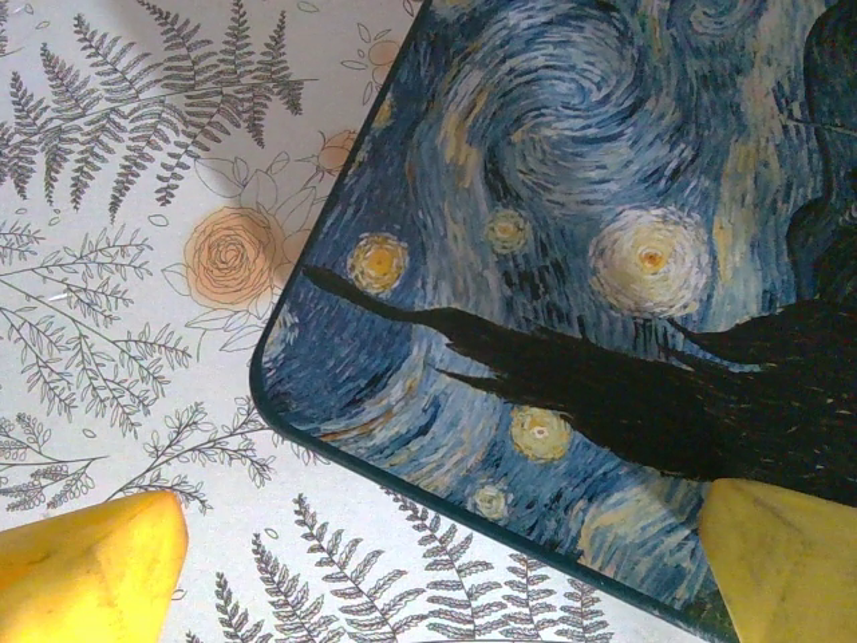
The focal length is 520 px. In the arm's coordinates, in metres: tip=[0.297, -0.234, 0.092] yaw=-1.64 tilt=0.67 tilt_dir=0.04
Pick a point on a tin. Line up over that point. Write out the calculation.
Tin: at (563, 241)
Where the gripper would land: (463, 477)
Gap right in the picture ≈ 0.029 m
Gap up in the picture ≈ 0.062 m
Picture right, in the arm's axes = (cos(yaw), sin(yaw)) = (cos(-1.64), sin(-1.64)) = (-0.069, -0.998)
Picture up, in the arm's axes = (-sin(yaw), cos(yaw)) = (0.998, -0.069)
Move = gap right · picture right + gap up · picture up = 0.029 · (-0.069, -0.998) + 0.062 · (0.998, -0.069) = (0.060, -0.033) m
Target = tip + move = (0.297, -0.234) + (0.060, -0.033) = (0.357, -0.267) m
Length of the move = √(0.060² + (-0.033)²) = 0.068 m
Lined up to begin with (within 0.02 m)? 0.068 ≥ 0.02, so no
